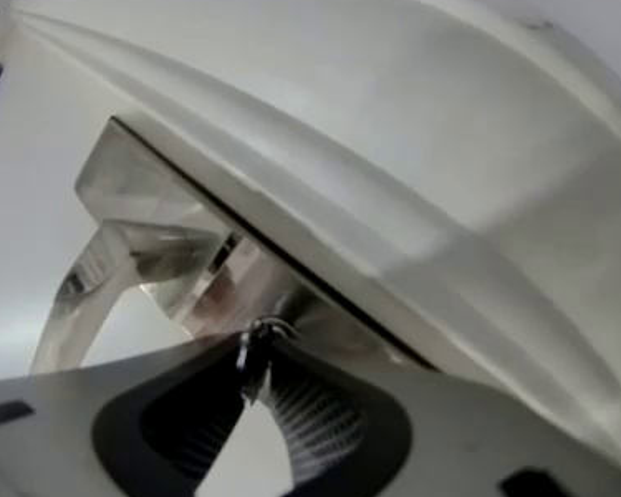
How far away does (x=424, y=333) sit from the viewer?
0.363 feet

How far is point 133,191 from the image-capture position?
0.426 ft

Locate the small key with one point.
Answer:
(254, 347)

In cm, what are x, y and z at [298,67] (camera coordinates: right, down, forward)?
(-0.2, -7.1, 8.2)

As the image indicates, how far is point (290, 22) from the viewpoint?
0.077 metres

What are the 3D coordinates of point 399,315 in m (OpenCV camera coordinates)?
(0.040, 0.030, 0.113)

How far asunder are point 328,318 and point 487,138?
0.094 meters

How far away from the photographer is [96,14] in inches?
3.85

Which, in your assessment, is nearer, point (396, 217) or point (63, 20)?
point (396, 217)

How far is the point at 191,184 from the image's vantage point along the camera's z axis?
12.8cm

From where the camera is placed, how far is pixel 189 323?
0.406ft

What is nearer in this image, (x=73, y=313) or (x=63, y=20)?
(x=73, y=313)

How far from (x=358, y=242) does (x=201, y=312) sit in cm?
8.7

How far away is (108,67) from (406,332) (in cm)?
23.8

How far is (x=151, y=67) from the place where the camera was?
0.322 feet

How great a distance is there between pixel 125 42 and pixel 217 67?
0.299 ft

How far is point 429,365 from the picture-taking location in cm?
11.1
